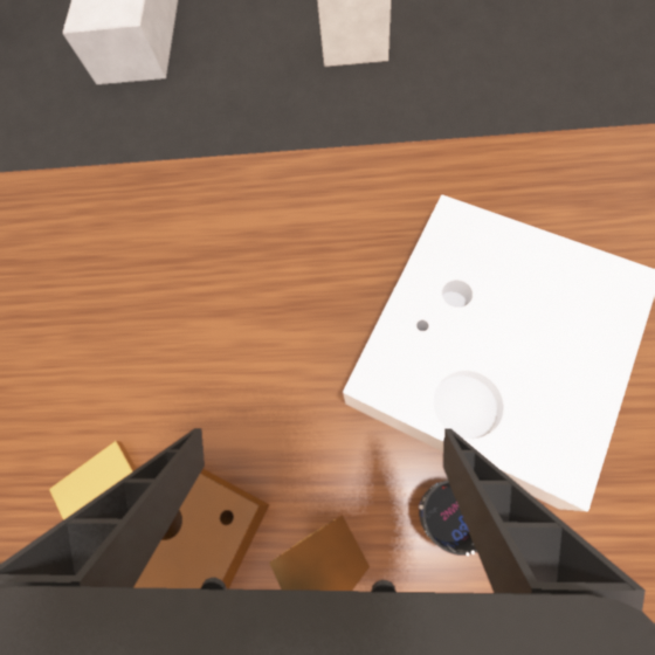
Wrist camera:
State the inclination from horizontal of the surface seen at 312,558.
76°.

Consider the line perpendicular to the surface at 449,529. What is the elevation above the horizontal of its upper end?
90°.

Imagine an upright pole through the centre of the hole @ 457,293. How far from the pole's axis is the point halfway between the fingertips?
0.16 m.

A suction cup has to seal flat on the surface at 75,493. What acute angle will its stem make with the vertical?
0°.

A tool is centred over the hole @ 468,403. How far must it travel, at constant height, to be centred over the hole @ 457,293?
0.09 m.

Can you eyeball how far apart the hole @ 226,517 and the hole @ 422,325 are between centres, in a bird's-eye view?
0.20 m.

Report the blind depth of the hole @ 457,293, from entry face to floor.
0.02 m.

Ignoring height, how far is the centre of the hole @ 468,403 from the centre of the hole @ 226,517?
0.19 m.

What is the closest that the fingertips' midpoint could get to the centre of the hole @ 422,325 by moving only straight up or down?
0.12 m.

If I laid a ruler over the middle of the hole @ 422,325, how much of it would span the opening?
0.01 m.

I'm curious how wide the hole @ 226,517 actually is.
0.01 m.

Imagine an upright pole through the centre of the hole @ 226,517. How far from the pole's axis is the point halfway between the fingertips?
0.09 m.

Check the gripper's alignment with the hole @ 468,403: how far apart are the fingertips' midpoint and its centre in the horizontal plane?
0.10 m.

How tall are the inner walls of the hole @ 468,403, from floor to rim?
0.02 m.

